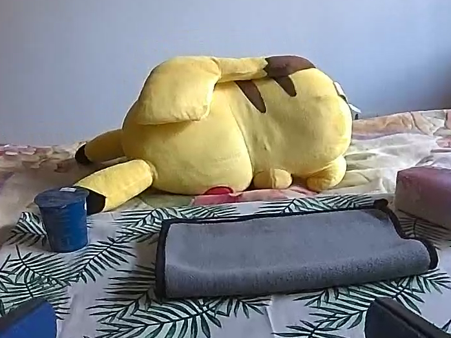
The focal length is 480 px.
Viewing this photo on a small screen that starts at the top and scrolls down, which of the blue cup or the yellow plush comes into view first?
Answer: The yellow plush
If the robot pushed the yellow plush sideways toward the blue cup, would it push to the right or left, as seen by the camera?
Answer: Left
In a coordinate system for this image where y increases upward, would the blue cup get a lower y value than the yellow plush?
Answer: Yes
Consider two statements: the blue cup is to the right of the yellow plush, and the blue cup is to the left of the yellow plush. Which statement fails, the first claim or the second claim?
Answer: The first claim
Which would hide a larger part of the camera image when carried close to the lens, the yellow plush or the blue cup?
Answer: The yellow plush
